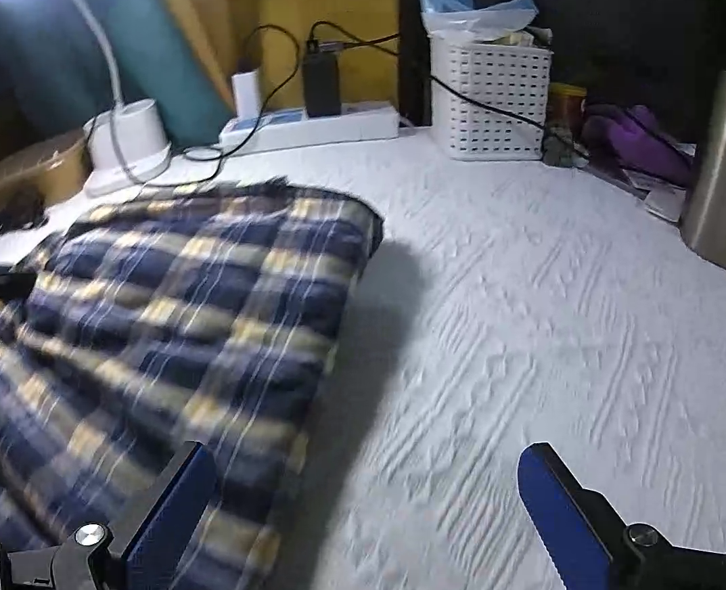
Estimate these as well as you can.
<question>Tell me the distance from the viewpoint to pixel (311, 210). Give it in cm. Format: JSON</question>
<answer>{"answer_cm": 23.0}</answer>
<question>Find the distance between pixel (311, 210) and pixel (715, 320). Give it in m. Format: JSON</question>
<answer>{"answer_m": 0.265}</answer>
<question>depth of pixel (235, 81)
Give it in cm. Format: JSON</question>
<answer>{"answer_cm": 40.5}</answer>
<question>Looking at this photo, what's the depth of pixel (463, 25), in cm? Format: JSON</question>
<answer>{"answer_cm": 28.9}</answer>
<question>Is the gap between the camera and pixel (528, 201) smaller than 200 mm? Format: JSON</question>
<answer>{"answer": false}</answer>
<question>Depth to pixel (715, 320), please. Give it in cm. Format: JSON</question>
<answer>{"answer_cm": 20.0}</answer>
